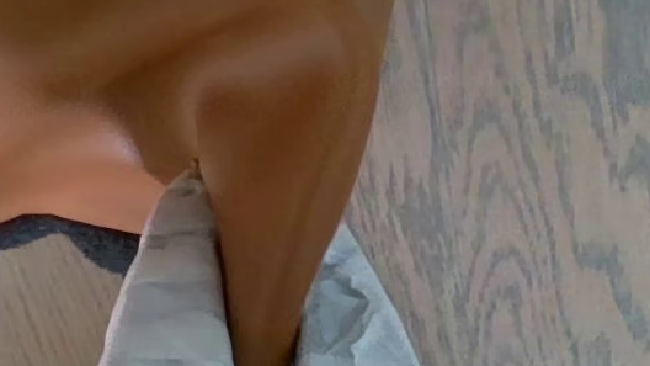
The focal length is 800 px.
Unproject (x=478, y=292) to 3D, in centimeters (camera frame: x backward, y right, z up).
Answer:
(-36.2, 6.4, -4.8)

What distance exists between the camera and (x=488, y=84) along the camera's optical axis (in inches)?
12.95

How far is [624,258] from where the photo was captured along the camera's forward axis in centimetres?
35.1

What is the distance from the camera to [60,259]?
372 mm

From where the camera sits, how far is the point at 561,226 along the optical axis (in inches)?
13.69

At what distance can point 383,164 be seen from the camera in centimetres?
34.4

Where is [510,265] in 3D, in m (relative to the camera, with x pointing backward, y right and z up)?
(-0.356, 0.076, -0.036)

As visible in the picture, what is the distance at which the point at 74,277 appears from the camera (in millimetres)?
375

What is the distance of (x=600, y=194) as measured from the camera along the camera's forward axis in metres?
0.342

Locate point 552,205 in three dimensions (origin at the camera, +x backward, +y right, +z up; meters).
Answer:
(-0.345, 0.089, -0.010)

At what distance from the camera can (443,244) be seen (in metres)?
0.355

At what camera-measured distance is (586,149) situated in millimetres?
336
